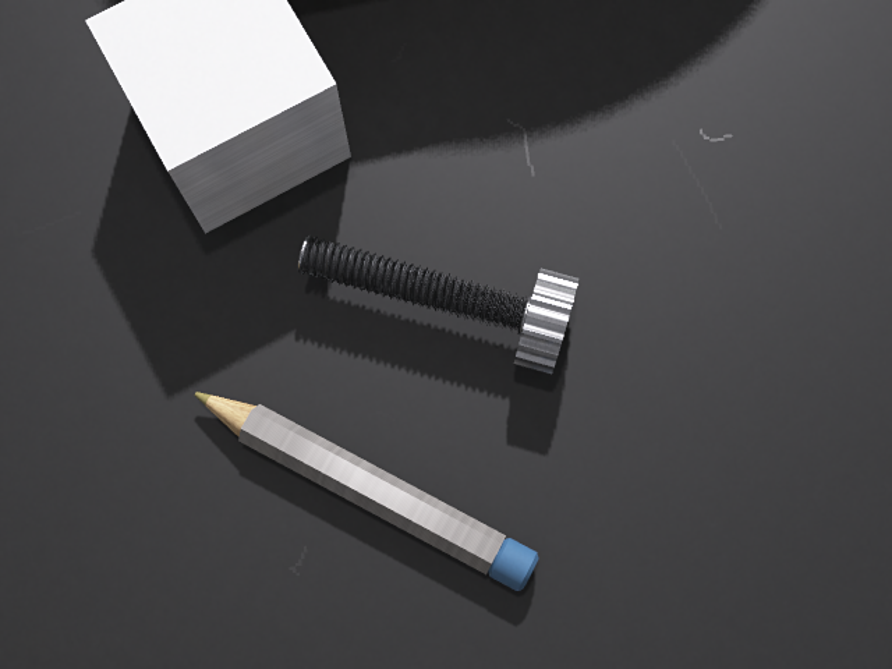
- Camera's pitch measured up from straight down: 14°
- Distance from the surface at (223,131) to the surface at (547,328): 85 mm
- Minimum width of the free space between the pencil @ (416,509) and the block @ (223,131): 42 mm
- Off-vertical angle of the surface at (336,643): 90°
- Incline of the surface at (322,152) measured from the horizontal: 90°
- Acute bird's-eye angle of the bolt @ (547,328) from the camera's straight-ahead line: 73°
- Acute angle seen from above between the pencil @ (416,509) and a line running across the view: 28°
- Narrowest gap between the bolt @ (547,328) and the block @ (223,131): 18 mm
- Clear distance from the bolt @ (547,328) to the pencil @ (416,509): 33 mm
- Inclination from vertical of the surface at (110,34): 90°
